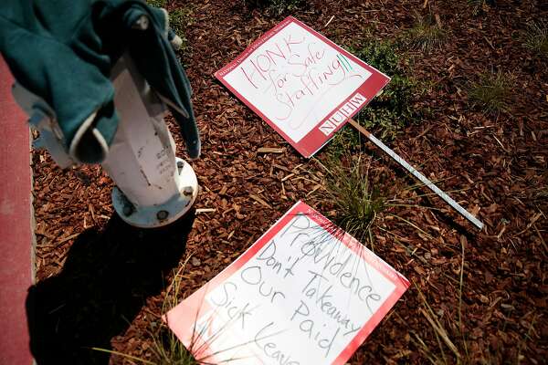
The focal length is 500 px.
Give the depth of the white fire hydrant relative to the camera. 124 cm
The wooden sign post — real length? 104 cm
